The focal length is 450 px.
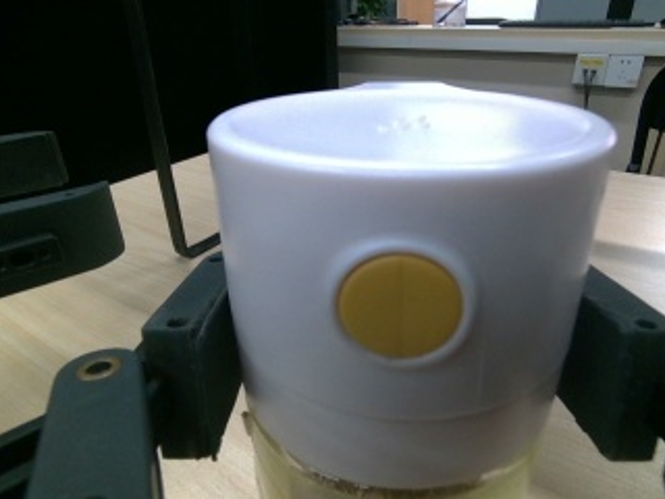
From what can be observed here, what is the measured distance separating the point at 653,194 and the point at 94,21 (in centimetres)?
131.7

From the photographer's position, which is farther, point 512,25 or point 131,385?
point 512,25

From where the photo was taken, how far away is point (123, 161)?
134.4cm

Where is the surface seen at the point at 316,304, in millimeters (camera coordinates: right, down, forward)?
(-2, 7, 59)

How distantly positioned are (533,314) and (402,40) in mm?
1643

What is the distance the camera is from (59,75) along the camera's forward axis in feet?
3.754

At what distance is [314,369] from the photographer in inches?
2.52

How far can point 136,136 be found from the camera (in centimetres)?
135.3

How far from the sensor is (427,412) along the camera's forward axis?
0.207 feet

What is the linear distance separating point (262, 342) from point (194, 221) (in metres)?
0.324

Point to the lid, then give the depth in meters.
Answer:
(410, 273), 0.054 meters

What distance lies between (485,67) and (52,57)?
1219 mm

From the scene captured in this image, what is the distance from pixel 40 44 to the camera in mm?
1094

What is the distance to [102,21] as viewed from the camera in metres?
1.198

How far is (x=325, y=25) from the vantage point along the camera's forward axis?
1.331 meters

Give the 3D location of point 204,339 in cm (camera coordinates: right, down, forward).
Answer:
(-2.0, 1.4, 7.1)

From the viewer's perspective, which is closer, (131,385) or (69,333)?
(131,385)

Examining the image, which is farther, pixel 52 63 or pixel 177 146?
pixel 177 146
